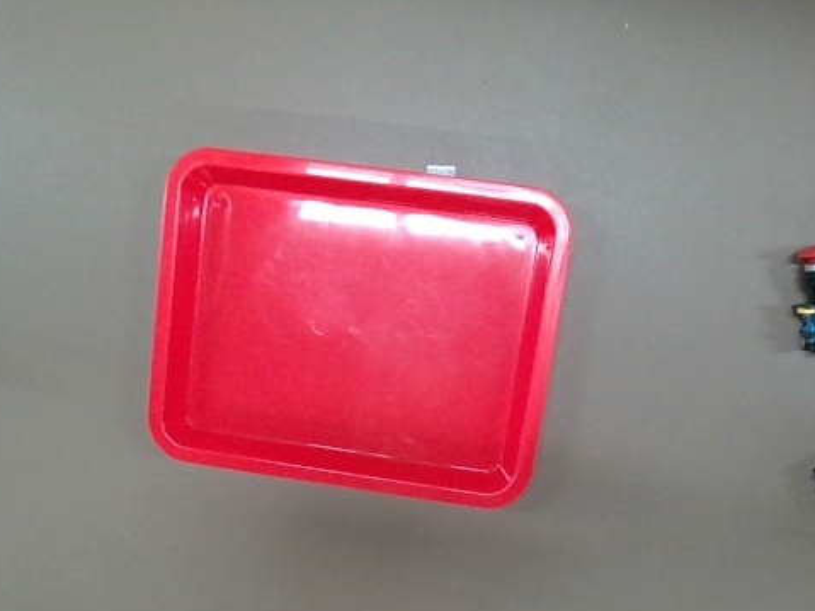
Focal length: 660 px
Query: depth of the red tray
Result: About 22.4in from the camera.
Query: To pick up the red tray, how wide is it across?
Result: Somewhere near 13.0in.
